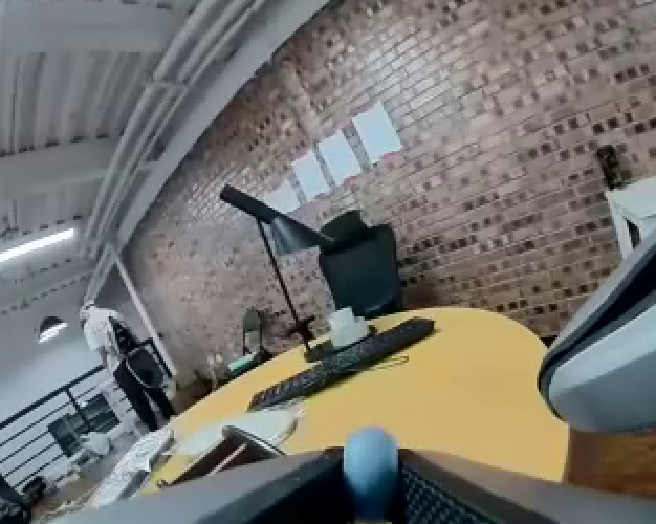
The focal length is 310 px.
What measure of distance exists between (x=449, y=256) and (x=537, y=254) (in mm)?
492

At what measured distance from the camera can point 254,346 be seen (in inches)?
118.32

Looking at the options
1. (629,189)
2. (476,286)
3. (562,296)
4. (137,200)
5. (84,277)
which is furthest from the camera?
(84,277)

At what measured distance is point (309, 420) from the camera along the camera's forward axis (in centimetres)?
51.9

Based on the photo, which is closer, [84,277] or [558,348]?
[558,348]

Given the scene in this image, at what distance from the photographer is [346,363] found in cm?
63.9

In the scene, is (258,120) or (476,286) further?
(258,120)

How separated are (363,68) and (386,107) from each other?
29.0cm

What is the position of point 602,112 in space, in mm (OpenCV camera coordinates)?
(1234, -743, 1098)

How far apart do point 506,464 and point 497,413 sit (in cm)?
8.3

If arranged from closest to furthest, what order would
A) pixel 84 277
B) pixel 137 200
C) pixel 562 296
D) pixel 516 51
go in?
1. pixel 516 51
2. pixel 562 296
3. pixel 137 200
4. pixel 84 277

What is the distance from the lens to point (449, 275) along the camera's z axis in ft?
5.824

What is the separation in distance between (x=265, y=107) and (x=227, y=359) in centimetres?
281.0

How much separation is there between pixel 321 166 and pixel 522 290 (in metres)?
1.468

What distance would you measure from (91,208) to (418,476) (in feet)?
17.348

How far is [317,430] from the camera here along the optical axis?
0.474 meters

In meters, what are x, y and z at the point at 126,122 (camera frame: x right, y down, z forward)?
(-2.056, -1.446, 2.926)

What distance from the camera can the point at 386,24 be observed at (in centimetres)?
158.1

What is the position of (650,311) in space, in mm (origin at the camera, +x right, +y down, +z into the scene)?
(83, 10, 57)

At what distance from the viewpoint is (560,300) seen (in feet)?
4.669

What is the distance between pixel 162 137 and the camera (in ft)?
10.056

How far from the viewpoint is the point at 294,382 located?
2.217 feet
